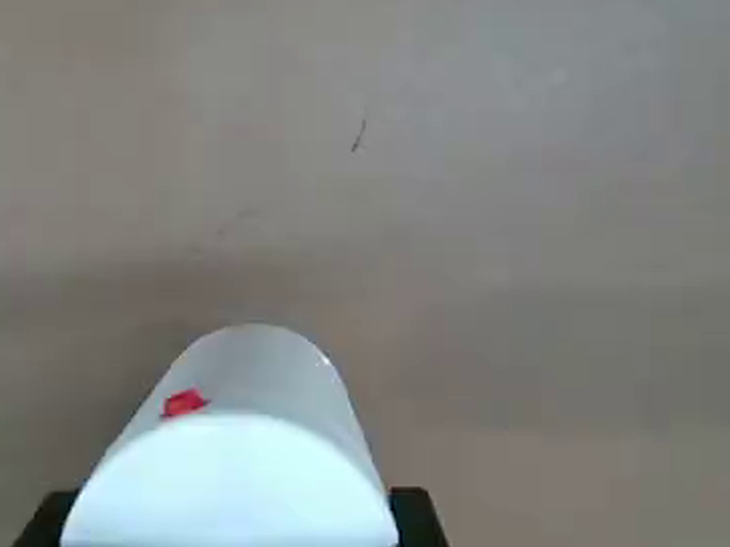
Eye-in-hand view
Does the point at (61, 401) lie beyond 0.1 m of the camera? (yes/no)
Yes.
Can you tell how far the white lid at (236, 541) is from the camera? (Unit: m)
0.123 m.
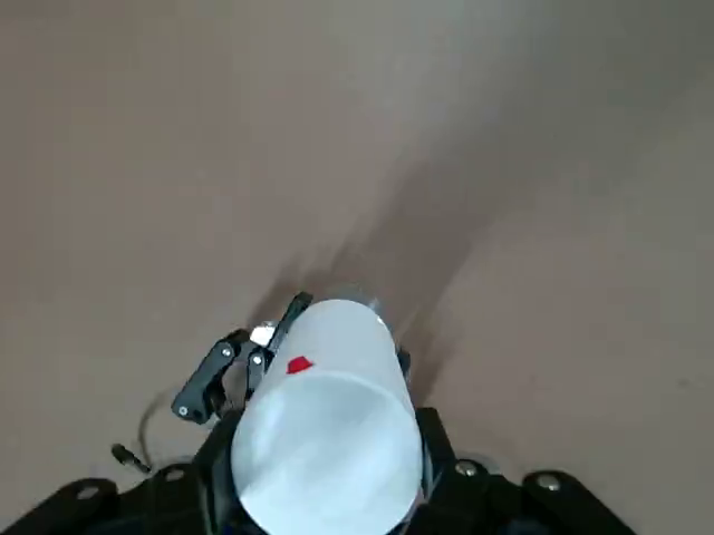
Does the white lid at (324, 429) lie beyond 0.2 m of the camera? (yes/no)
No.
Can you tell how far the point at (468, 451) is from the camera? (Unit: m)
0.316 m.
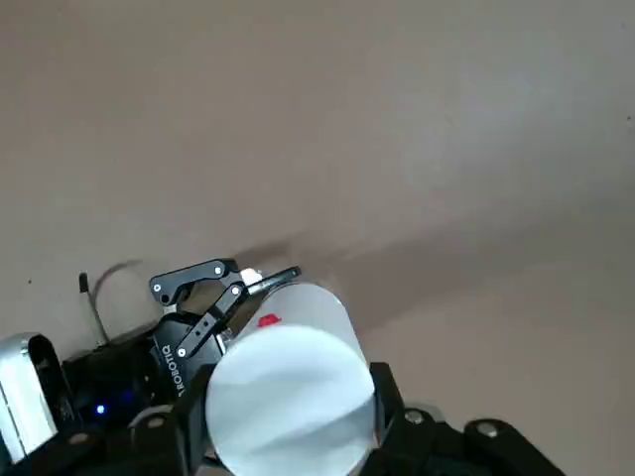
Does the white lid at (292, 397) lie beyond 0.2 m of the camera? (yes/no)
No.
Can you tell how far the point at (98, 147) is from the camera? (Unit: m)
0.348 m.
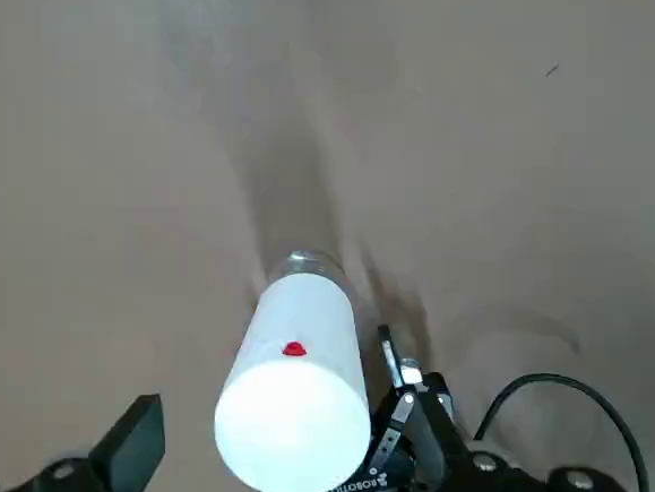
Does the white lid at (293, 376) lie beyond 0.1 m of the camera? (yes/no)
Yes.
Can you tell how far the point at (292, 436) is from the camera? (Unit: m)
0.150 m.
